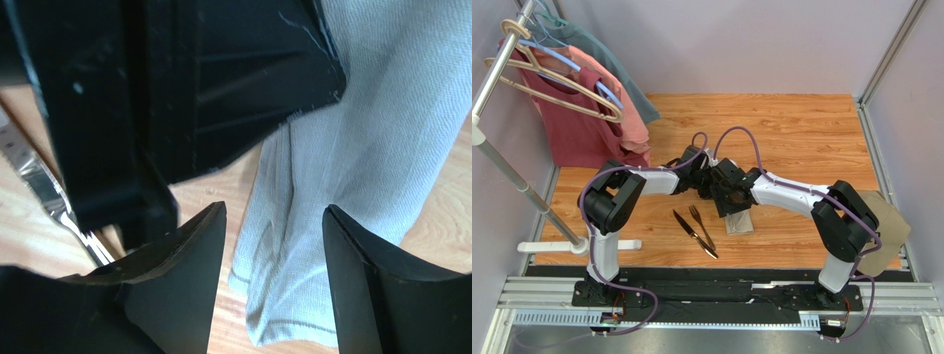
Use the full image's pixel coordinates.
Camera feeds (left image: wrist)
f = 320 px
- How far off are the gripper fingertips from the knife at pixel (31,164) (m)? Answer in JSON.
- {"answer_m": 0.137}
